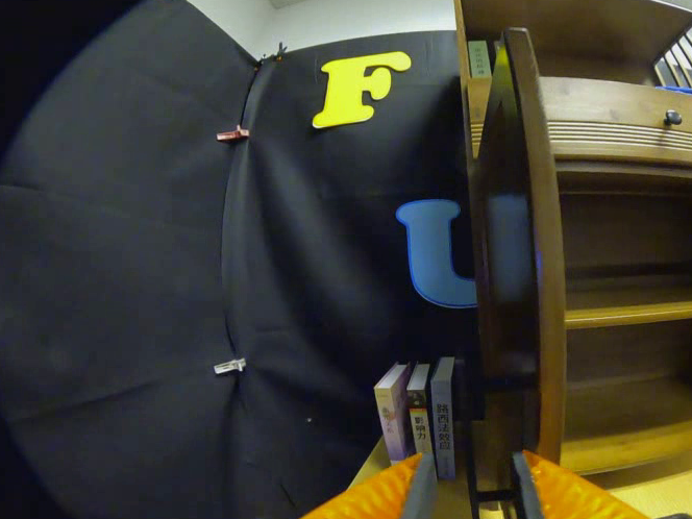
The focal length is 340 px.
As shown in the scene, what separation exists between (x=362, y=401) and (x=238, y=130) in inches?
38.98

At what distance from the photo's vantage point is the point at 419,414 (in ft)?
1.74

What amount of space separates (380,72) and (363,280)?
2.341 feet

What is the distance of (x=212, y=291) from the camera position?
2.884 feet

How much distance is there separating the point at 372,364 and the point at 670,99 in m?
0.95

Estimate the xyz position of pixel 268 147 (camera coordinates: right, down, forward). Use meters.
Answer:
(-0.264, -0.383, 0.964)

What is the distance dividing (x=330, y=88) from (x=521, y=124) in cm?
99.0

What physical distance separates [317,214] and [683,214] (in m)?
0.94

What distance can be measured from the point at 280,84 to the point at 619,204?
1.08m

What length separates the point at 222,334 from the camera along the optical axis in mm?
883

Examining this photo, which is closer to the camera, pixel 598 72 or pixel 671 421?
pixel 671 421

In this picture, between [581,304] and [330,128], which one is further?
[330,128]

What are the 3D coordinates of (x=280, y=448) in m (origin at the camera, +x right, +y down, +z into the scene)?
(-0.269, 0.654, 0.911)

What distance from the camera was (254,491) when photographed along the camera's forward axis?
0.80 metres

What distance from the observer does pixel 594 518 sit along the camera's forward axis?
0.04 m

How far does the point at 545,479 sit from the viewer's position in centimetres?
7.5

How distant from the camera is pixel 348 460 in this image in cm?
91.4

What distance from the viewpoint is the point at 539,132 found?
0.11 metres

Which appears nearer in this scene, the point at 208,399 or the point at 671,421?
the point at 671,421

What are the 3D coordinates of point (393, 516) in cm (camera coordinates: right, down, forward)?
(0.5, 9.0, 7.5)

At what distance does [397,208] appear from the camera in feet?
2.77

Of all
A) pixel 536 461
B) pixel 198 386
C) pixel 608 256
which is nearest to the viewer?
pixel 536 461

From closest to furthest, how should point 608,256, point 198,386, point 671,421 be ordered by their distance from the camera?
point 671,421 → point 608,256 → point 198,386
